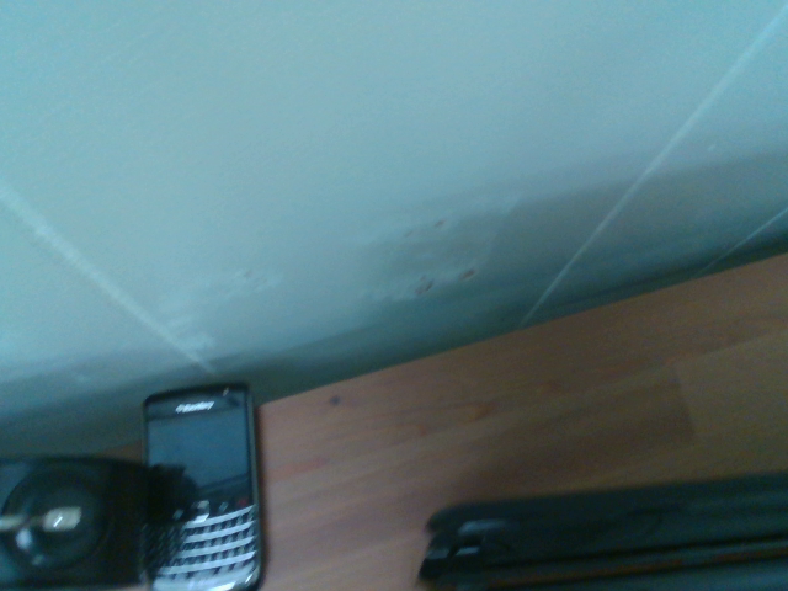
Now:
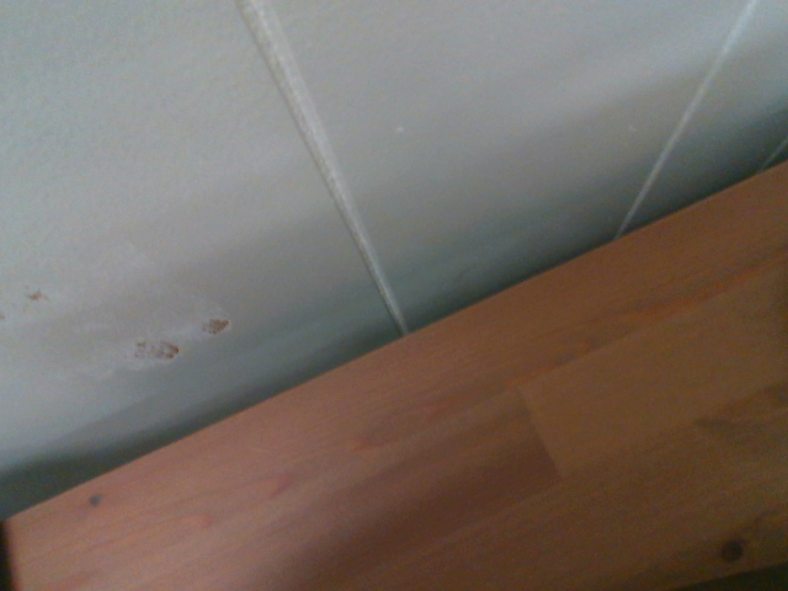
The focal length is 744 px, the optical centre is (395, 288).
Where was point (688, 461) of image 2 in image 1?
out of view
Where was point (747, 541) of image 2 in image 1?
out of view
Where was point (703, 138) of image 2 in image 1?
out of view
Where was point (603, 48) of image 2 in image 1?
out of view
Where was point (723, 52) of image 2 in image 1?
out of view
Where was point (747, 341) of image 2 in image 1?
out of view
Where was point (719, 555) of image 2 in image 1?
out of view
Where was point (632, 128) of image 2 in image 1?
out of view
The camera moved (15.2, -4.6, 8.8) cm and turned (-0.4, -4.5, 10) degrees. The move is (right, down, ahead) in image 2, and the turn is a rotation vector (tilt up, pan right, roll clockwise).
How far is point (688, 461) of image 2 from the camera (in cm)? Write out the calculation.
Match in image 1: out of view, so can't triangulate
Depth by eye ≈ 31.2 cm
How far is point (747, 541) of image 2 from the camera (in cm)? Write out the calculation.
Match in image 1: out of view, so can't triangulate
Depth by eye ≈ 30.3 cm
